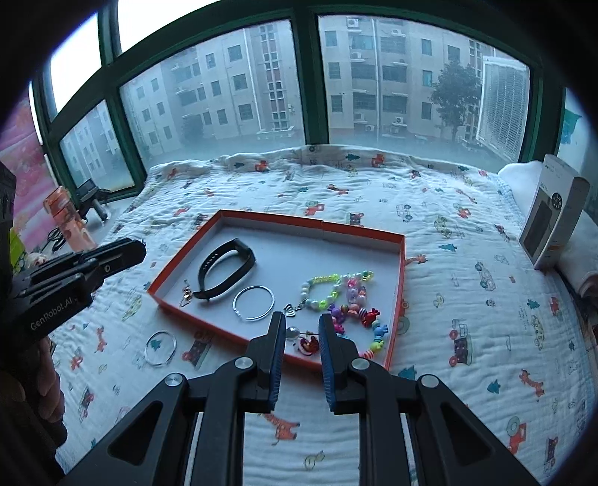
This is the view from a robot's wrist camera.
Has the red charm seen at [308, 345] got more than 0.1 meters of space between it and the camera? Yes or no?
yes
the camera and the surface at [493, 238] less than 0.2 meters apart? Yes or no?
no
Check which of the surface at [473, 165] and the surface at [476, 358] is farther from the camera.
the surface at [473, 165]
